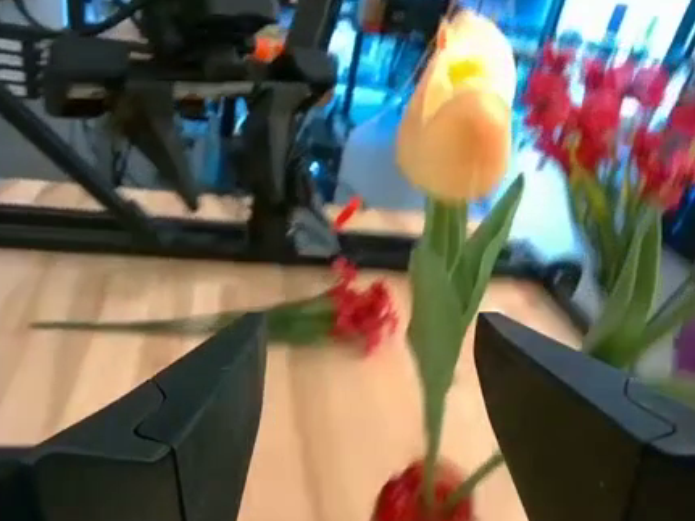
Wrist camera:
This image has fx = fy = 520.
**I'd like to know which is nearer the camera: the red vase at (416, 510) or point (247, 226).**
the red vase at (416, 510)

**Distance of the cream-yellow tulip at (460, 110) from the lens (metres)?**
0.131 metres

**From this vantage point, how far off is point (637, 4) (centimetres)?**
369.7 centimetres

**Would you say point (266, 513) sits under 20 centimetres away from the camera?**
no

